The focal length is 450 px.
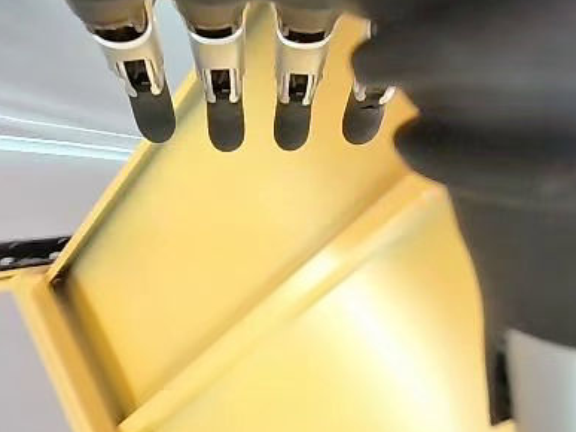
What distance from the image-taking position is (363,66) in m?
0.070

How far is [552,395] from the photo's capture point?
7.9 cm

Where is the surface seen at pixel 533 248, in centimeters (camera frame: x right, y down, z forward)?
(3.4, 0.5, 6.4)

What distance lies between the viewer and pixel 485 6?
52mm

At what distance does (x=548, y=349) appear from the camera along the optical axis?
0.248 feet

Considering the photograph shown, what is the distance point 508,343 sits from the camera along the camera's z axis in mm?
85

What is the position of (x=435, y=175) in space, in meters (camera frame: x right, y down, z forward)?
(0.022, -0.006, 0.068)

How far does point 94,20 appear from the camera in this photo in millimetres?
96

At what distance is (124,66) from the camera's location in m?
0.126

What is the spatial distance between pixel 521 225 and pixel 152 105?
0.122m

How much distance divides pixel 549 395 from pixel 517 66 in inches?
2.28

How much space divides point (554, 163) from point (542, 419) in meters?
0.053

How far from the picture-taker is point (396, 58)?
0.209 ft

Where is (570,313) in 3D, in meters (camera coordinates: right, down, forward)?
(0.040, 0.014, 0.065)

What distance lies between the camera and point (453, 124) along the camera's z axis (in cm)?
6.4

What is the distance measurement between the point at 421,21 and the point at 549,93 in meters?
0.018
